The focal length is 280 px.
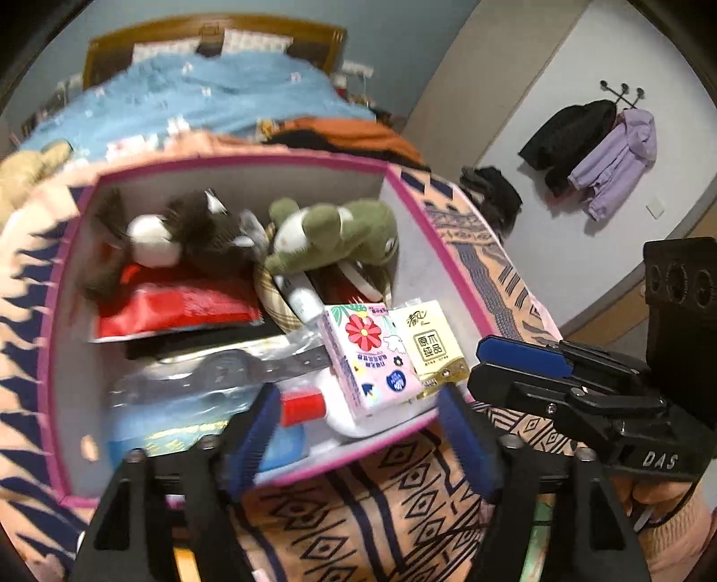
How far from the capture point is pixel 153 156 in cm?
29.0

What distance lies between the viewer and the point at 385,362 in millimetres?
182

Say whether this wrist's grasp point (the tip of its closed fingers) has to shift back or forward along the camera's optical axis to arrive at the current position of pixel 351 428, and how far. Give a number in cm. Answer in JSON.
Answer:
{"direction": "forward", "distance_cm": 5.0}

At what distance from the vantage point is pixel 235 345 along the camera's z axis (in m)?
0.21

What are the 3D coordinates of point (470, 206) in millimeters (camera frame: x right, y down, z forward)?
(251, -250, 560)

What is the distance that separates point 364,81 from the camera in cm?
153.0

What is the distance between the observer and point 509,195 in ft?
4.29

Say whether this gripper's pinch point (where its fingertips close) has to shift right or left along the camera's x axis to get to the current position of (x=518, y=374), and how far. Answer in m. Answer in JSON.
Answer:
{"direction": "right", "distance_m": 0.068}

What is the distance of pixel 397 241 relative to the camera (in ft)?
0.87

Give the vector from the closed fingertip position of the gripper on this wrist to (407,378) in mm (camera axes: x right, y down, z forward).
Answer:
(33, 8, 53)

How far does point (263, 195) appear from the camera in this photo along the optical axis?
0.24 meters

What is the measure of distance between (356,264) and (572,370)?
0.668 ft

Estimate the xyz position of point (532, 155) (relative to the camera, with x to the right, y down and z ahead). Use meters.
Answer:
(0.946, -0.884, 1.106)

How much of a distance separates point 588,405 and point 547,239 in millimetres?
1618

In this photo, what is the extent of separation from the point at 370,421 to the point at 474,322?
0.11 m

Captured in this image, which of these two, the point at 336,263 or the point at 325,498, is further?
the point at 336,263

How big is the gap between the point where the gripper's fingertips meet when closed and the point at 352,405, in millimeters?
53

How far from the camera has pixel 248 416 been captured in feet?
0.28

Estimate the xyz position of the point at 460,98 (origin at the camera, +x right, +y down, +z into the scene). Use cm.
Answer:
(75.9, -164.0, 150.0)

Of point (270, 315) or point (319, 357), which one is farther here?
point (270, 315)

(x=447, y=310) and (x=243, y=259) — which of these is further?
(x=447, y=310)

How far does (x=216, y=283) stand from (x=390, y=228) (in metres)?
0.16

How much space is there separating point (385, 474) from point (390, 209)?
0.799 ft

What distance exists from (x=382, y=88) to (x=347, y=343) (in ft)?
7.70

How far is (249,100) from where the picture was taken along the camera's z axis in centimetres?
74.8
